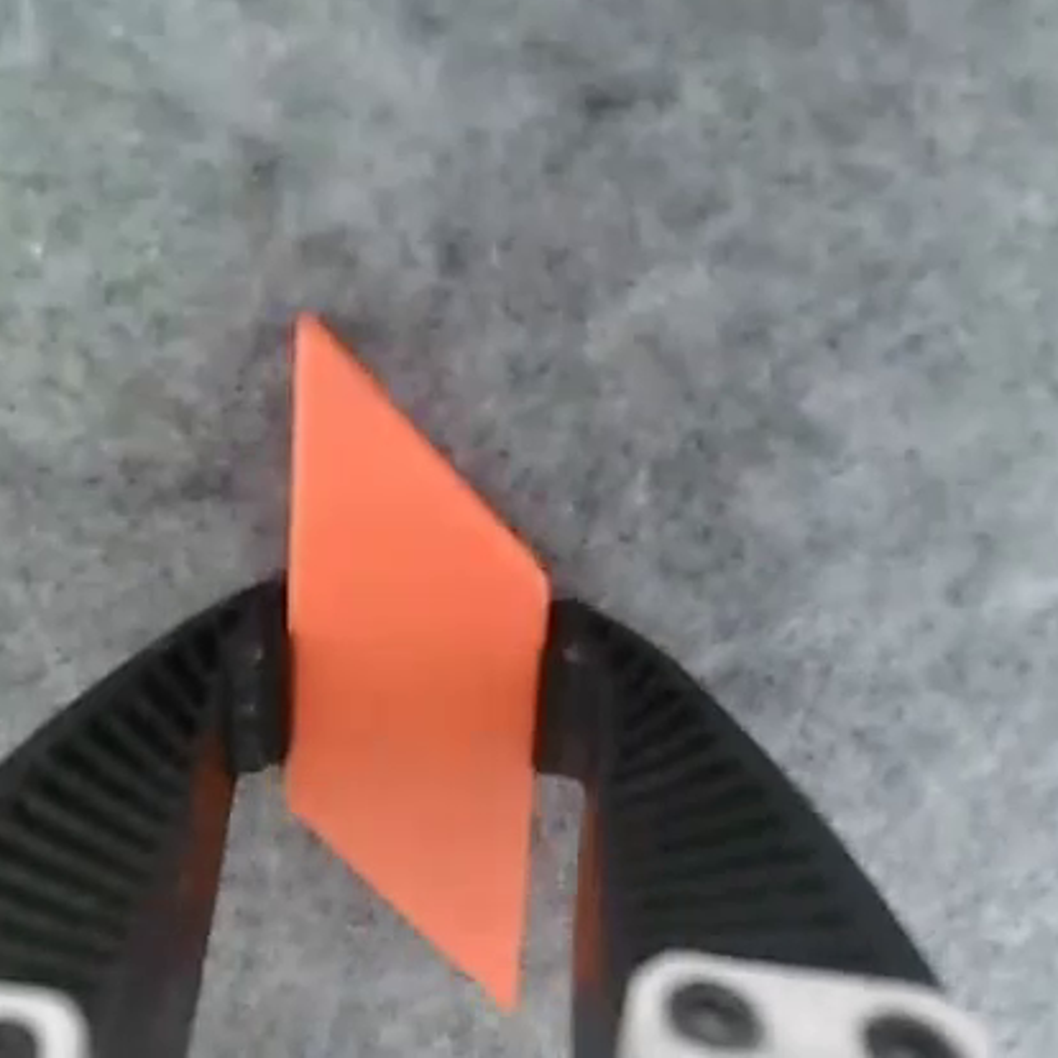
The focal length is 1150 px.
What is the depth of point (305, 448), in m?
0.110
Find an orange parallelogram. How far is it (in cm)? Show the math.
Position in the image: (407, 650)
Edge pixels: (292, 657), (540, 664)
Size in the image = √((540 - 292)² + (664 - 657)²) = 248 px
Physical size ≈ 2.5 cm
Distance = focal length · physical size / size in the image = 1150 · 2.5 / 248 = 11.6 cm
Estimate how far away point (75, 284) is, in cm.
10.8
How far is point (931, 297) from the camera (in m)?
0.114
